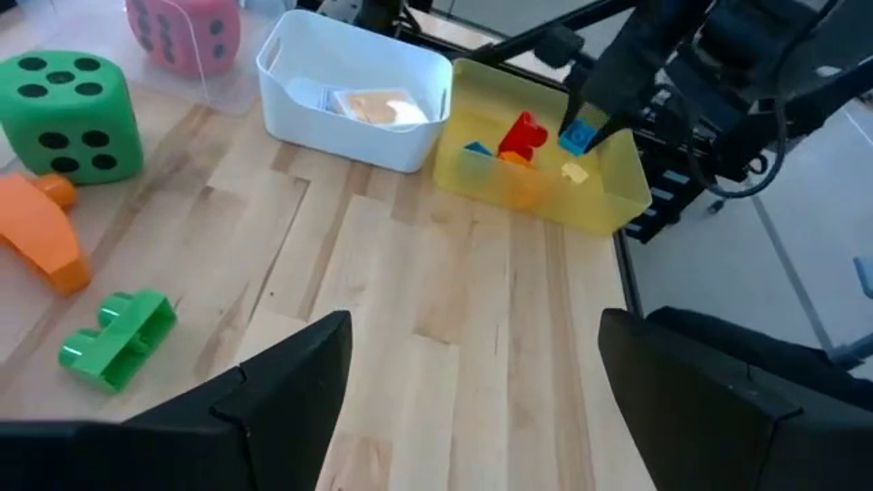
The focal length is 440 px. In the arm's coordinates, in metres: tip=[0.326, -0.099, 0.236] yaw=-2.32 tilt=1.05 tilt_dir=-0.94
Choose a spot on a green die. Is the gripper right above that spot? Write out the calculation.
Green die: at (68, 120)
Where the gripper would land: below the image
Error right in the image: about -0.243 m
Error up in the image: about 0.226 m
Image right, in the arm's axes = (cos(yaw), sin(yaw)) = (cos(-2.32), sin(-2.32)) = (-0.681, -0.732)
Image up, in the arm's axes = (-sin(yaw), cos(yaw)) = (0.732, -0.681)
Move = error right * image right + error up * image up = -0.243 * (-0.681, -0.732) + 0.226 * (0.732, -0.681) = (0.331, 0.024) m
New position = tip + move = (0.326, -0.099) + (0.331, 0.024) = (0.657, -0.075) m
Distance to move = sqrt(0.331^2 + 0.024^2) = 0.332 m
Lined up (within 0.02 m)? 0.332 >= 0.02, so no
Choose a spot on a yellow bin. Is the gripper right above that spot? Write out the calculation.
Yellow bin: at (592, 202)
Where the gripper would land: below the image
Error right in the image: about 0.237 m
Error up in the image: about 0.303 m
Image right, in the arm's axes = (cos(yaw), sin(yaw)) = (cos(-2.32), sin(-2.32)) = (-0.681, -0.732)
Image up, in the arm's axes = (-sin(yaw), cos(yaw)) = (0.732, -0.681)
Move = error right * image right + error up * image up = 0.237 * (-0.681, -0.732) + 0.303 * (0.732, -0.681) = (0.060, -0.380) m
New position = tip + move = (0.326, -0.099) + (0.060, -0.380) = (0.386, -0.479) m
Distance to move = sqrt(0.060^2 + (-0.380)^2) = 0.385 m
Lined up (within 0.02 m)? 0.385 >= 0.02, so no
